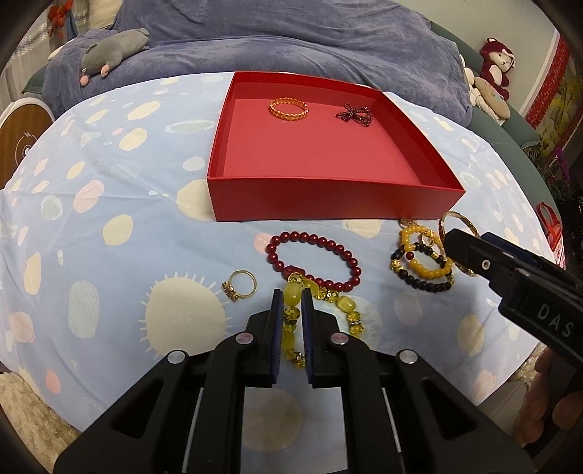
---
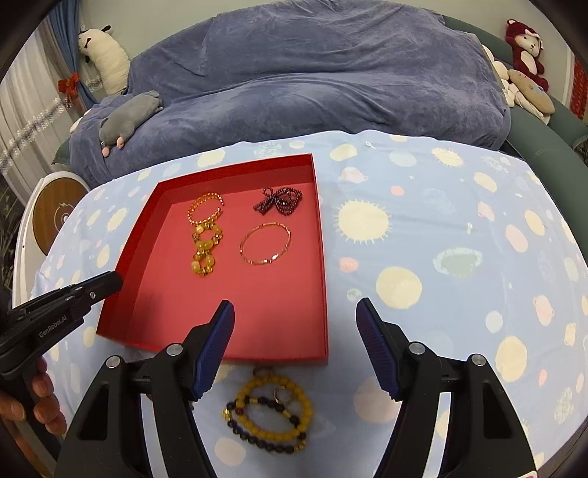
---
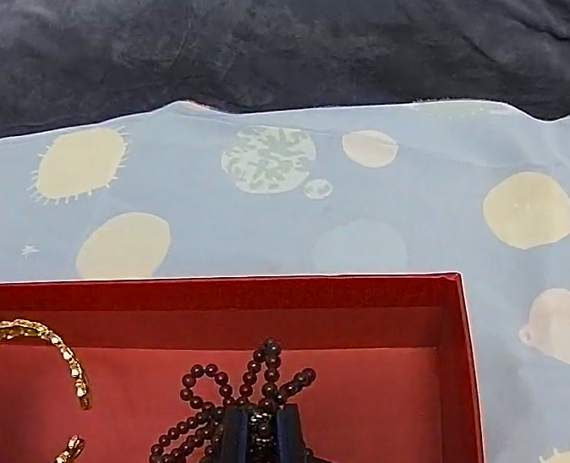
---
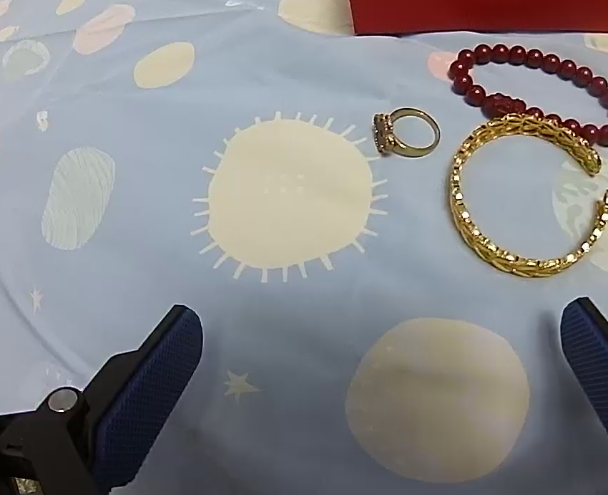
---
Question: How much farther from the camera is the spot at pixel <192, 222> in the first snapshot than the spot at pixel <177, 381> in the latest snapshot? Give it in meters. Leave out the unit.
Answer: 0.063

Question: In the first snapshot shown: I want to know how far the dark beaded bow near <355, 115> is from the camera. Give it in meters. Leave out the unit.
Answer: 0.300

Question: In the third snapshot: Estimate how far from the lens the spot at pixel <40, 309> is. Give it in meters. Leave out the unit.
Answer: 0.196

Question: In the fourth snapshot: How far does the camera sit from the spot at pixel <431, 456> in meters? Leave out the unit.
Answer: 0.108

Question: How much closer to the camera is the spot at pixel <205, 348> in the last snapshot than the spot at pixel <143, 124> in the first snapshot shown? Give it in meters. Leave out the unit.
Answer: 0.106

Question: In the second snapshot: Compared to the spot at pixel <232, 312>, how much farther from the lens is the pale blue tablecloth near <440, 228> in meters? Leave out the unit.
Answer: 0.123

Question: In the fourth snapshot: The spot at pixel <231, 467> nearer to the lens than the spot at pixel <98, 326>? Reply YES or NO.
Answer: YES

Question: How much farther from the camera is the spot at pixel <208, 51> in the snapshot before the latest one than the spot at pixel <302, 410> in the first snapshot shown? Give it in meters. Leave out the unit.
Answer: 0.570

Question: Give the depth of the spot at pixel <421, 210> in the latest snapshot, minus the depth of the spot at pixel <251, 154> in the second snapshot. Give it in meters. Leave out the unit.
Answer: -0.248

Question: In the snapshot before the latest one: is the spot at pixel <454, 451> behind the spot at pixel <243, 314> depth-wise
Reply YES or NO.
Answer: NO

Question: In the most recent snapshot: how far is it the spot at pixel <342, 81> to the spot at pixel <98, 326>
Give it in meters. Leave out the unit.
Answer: 0.135

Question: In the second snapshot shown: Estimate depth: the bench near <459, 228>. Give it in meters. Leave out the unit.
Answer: 0.231

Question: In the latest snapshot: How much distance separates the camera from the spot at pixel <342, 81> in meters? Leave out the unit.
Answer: 0.169

